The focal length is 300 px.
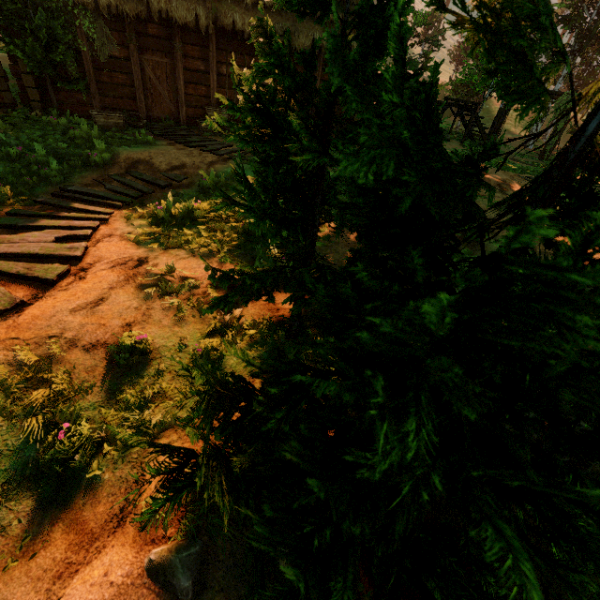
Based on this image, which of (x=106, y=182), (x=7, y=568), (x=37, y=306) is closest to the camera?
(x=7, y=568)

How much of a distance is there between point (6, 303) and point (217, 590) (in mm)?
3809

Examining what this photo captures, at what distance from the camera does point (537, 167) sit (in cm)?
1556

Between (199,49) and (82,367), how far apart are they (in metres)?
12.0

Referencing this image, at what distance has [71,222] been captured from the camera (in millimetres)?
5207

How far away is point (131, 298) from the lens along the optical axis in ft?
13.3

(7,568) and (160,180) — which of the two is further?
(160,180)

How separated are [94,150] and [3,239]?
4.27 meters

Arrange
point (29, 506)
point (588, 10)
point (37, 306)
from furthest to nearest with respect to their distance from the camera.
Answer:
1. point (588, 10)
2. point (37, 306)
3. point (29, 506)

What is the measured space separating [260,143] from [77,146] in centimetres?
826

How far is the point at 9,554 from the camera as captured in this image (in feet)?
7.39

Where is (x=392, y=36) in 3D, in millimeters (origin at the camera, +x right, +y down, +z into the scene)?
(193, -553, 628)

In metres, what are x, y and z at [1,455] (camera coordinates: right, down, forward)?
(-2.60, 1.35, 2.61)

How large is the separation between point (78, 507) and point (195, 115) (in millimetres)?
12853

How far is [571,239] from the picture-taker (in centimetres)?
43

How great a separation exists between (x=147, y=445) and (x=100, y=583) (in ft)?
6.15

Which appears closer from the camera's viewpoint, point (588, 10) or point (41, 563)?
point (41, 563)

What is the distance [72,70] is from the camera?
390 inches

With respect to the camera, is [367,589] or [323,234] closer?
[367,589]

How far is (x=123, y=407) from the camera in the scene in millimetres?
3045

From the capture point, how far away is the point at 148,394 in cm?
306

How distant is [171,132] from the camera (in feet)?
33.2

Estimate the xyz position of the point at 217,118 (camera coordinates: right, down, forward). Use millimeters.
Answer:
(-697, -1525, 2521)
